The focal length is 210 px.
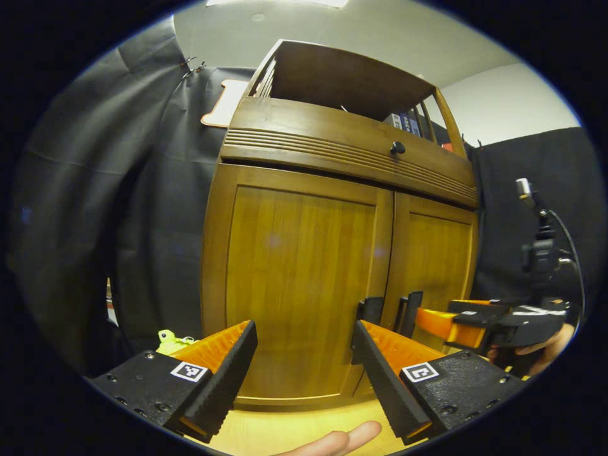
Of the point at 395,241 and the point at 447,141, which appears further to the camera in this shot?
the point at 447,141

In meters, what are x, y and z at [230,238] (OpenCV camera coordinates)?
(-0.097, 0.015, 0.253)

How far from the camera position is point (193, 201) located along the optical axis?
610mm

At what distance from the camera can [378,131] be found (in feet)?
1.061

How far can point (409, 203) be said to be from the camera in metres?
0.324

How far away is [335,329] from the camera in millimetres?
283

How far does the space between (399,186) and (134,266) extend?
749 mm

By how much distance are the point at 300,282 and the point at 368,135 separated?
30.4 centimetres

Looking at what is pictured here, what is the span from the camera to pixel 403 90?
522 mm

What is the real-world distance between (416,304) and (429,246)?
5.06 inches

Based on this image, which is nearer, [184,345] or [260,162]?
[260,162]

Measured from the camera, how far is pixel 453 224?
354 mm

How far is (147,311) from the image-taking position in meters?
0.491

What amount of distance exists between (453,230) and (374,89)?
0.638m

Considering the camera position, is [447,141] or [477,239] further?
[447,141]

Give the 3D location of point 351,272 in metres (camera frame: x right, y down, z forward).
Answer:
(0.072, 0.076, 0.294)

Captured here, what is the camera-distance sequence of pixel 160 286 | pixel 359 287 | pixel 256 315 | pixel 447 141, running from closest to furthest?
1. pixel 256 315
2. pixel 359 287
3. pixel 160 286
4. pixel 447 141

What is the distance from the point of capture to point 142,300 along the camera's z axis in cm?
47.9

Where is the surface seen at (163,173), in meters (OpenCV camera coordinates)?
(-0.493, -0.221, 0.564)

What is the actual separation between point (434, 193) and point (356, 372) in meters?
0.427

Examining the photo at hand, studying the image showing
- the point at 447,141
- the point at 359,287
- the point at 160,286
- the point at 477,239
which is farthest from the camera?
the point at 447,141

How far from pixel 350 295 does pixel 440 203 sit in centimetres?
27.6

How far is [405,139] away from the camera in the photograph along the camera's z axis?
33.7cm
